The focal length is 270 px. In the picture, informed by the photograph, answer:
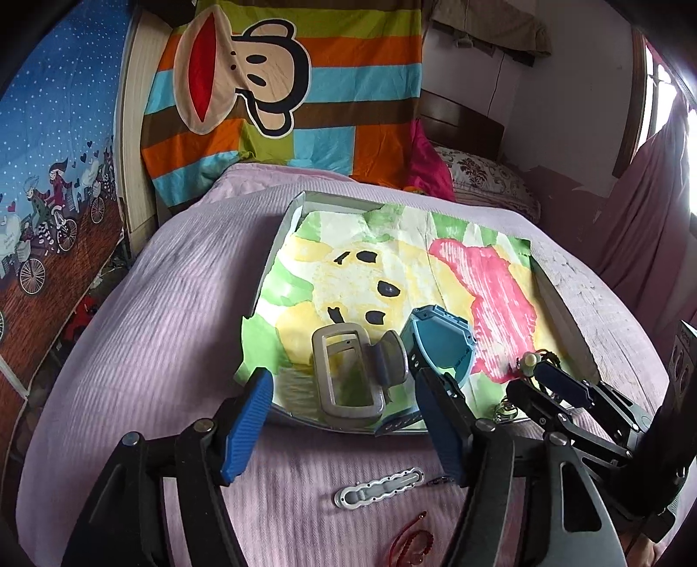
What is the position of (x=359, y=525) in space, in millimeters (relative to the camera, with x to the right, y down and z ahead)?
(8, 119, 108)

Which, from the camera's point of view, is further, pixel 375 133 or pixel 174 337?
pixel 375 133

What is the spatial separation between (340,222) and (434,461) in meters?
0.25

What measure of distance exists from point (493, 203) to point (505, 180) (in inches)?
6.55

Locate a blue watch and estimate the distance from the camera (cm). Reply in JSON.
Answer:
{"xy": [440, 349], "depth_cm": 18.0}

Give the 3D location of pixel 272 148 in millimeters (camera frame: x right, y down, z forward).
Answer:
(-305, -661, 974)

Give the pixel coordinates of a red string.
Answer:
(408, 544)

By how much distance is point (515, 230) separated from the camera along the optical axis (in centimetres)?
39.5

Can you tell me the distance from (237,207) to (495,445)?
1.233 feet

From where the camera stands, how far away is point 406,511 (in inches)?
4.62

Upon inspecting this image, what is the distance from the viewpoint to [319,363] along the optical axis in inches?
5.89

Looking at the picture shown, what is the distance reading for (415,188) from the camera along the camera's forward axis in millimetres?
956

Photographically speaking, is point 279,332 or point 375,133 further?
point 375,133

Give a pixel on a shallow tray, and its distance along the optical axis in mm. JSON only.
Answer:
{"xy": [562, 305], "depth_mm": 268}

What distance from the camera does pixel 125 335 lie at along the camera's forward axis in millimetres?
140

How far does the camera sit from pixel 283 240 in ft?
0.76

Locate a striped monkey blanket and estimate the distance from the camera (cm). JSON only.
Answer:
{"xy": [283, 87], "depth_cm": 91.0}

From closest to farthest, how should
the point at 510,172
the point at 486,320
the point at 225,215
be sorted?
the point at 486,320, the point at 225,215, the point at 510,172

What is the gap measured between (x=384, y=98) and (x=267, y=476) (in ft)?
4.60

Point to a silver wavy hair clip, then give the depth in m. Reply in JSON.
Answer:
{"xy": [379, 486], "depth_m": 0.126}

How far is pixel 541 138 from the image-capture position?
3.205ft

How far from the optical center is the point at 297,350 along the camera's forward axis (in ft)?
0.58
